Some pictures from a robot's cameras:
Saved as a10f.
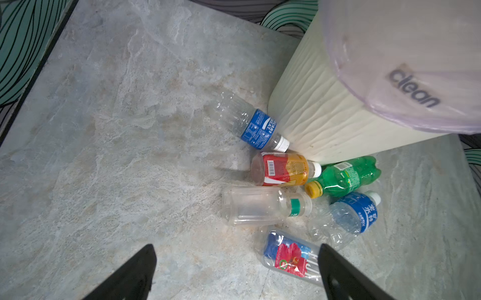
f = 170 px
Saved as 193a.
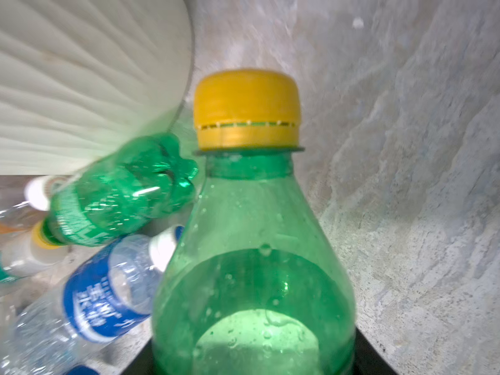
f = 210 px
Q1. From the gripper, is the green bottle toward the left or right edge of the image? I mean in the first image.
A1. right

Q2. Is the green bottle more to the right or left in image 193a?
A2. left

